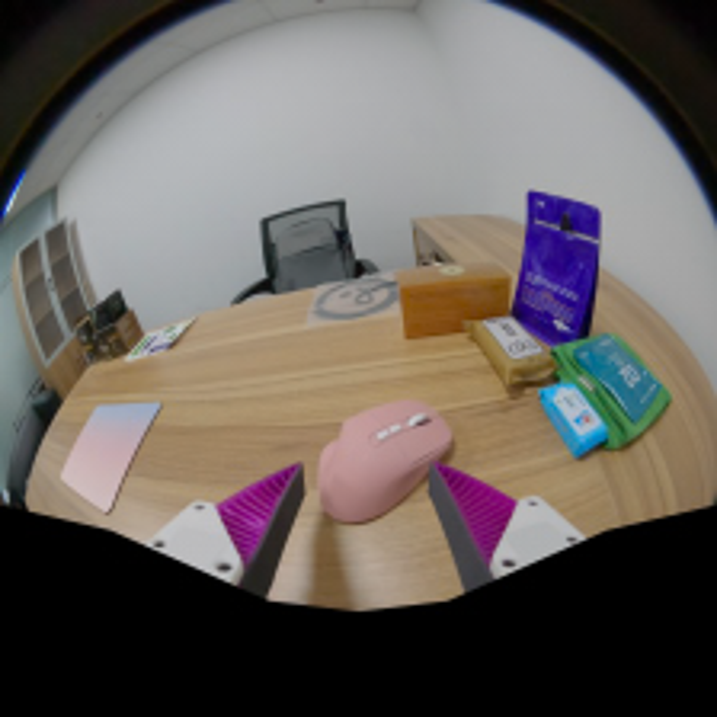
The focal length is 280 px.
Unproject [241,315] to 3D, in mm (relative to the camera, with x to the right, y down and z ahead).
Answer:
(-252, -92, 562)

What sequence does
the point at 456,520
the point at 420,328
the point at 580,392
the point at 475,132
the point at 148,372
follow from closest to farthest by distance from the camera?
the point at 456,520 < the point at 580,392 < the point at 420,328 < the point at 148,372 < the point at 475,132

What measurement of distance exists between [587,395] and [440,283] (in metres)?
0.22

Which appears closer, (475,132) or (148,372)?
(148,372)

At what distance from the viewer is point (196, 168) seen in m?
1.26

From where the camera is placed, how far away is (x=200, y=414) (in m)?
0.32

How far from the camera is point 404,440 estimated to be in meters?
0.20

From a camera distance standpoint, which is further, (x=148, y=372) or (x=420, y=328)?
(x=148, y=372)

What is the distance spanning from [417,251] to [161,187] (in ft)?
5.92

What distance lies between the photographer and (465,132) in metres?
1.15

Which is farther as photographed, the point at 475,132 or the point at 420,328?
the point at 475,132

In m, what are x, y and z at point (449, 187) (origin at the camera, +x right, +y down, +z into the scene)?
(0.540, -1.016, 1.379)

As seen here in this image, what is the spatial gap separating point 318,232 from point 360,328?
0.85m

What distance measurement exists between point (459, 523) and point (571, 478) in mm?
161

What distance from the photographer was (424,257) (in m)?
1.05

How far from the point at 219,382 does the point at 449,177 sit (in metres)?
1.65

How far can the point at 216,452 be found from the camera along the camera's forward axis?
261mm

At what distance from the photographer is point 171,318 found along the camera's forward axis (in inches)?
73.66

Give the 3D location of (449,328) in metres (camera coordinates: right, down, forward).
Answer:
(0.121, -0.040, 0.360)

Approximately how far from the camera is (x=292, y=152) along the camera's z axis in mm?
1271

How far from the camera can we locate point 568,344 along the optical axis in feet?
0.85

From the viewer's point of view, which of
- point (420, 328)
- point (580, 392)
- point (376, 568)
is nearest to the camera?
point (376, 568)

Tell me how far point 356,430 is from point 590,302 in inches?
11.92
